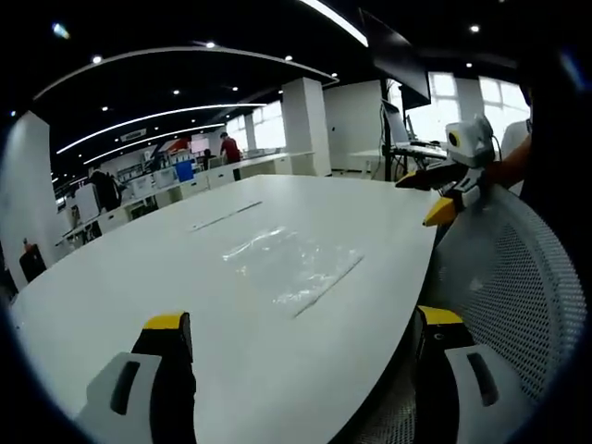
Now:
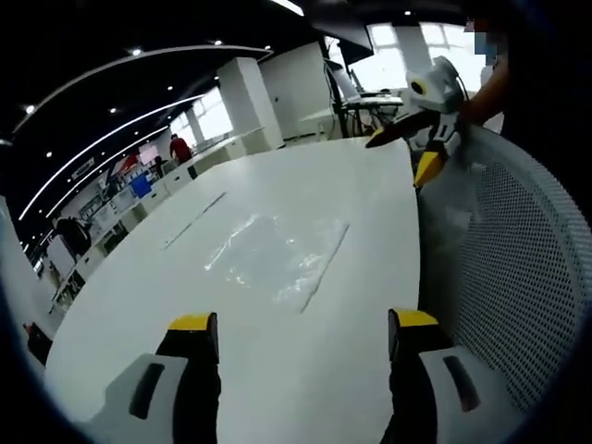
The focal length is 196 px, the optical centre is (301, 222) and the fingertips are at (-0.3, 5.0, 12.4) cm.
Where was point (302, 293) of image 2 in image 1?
[300, 302]
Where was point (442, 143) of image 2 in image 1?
[460, 193]
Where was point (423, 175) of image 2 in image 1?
[433, 216]
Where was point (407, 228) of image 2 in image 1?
[414, 273]
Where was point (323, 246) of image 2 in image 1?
[333, 269]
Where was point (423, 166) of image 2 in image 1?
[435, 208]
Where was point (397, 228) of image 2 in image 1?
[405, 271]
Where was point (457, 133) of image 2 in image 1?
[477, 187]
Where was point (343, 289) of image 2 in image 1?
[339, 308]
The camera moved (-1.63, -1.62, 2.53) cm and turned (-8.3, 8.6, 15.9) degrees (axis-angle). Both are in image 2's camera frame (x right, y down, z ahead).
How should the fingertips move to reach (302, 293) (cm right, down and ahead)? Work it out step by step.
Same point in image 1: (300, 302)
Lens distortion: too large to triangulate
Depth ≈ 23.8 cm
Right of the camera ≈ 0.1 cm
Down from the camera ≈ 8.9 cm
Offset = (right, down, depth) − fingertips = (0.1, 8.9, 23.8) − (-0.3, 5.0, 12.4) = (0.4, 3.9, 11.4) cm
Between the fingers? no
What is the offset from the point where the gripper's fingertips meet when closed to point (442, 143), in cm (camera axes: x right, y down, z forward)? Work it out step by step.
Same point in image 1: (460, 193)
Lens distortion: large, but it mostly cancels out here
With the camera's turn undone = (460, 193) rotated by (8.3, -8.6, -15.9) degrees = (406, 131)
Shift in x = 406 − 442 = -36 px
Pixels from centre = 406 − 301 = 105 px
Depth = (focal length × move right − pixels from centre × move ahead) / shift = (196 × (-1.63) − 105 × 2.53) / (-36) = (-319.48 − 265.65) / (-36) = -585.13 / (-36) = 16.3 cm
Right of the camera ≈ 15.7 cm
Down from the camera ≈ -8.8 cm
Offset = (right, down, depth) − fingertips = (15.7, -8.8, 16.3) − (-0.3, 5.0, 12.4) = (16.0, -13.8, 3.9) cm
Between the fingers? no
